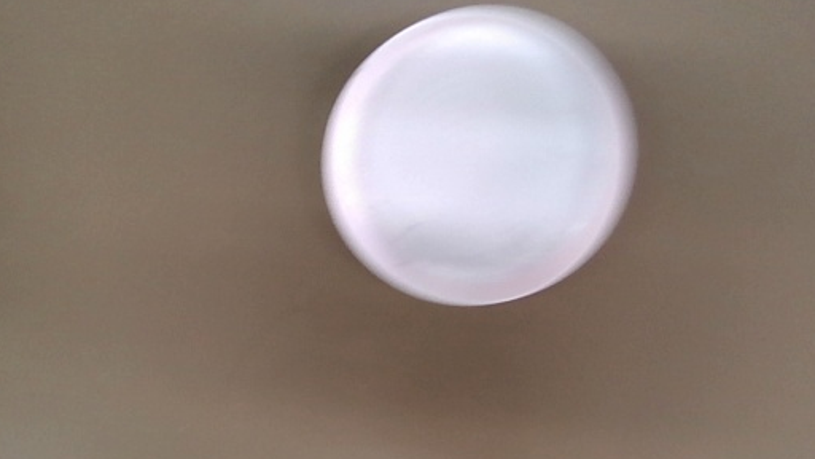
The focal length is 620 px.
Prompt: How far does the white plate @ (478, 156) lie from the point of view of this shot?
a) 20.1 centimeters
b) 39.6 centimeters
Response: b

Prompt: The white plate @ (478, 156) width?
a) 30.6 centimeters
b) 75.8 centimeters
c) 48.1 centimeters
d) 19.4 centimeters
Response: d

